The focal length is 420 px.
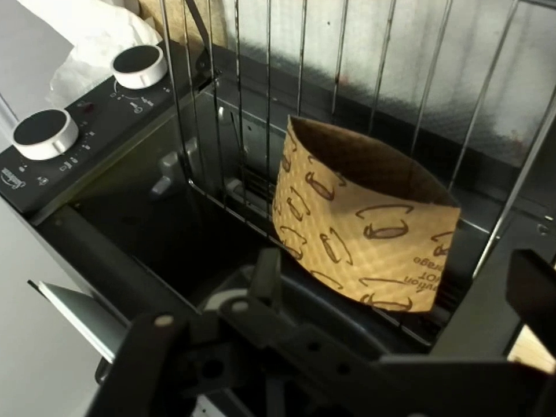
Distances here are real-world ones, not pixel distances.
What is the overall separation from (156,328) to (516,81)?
0.203 m

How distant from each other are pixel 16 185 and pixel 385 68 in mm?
268

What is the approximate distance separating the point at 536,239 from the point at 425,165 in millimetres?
77

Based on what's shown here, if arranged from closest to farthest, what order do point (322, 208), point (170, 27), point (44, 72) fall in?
1. point (322, 208)
2. point (170, 27)
3. point (44, 72)

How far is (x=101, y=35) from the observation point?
0.437 m

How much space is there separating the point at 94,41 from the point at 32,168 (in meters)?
0.171

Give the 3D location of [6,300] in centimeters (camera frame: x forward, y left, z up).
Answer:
(164.5, 98.4, -33.5)

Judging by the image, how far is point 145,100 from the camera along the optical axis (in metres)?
0.352

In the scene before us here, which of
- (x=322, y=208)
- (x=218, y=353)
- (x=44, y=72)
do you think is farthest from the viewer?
(x=44, y=72)

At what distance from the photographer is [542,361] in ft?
1.192

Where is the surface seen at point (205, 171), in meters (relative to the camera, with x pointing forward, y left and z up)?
(0.394, 0.065, 0.033)

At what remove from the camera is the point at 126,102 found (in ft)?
1.164

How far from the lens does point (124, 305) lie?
24.8 cm

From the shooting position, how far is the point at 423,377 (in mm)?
86

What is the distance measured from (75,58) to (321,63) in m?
0.266

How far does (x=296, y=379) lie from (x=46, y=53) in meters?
1.632

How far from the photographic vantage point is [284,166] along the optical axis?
0.228m

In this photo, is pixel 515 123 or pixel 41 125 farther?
pixel 41 125

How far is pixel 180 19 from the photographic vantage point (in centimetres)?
41.0

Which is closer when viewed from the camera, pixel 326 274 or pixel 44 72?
pixel 326 274

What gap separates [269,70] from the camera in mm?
324

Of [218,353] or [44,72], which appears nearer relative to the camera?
[218,353]

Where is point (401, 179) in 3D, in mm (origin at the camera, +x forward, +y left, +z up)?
(211, -63, 15)
